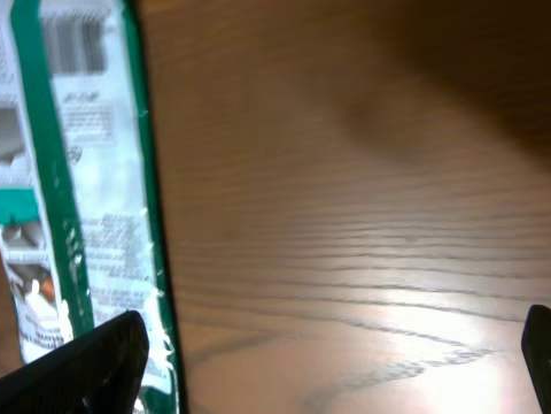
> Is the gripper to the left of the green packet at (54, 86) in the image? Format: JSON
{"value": false}
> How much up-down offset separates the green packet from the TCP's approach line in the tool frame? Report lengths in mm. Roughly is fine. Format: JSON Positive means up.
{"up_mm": 46}
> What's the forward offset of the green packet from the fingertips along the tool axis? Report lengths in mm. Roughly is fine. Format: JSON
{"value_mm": 141}
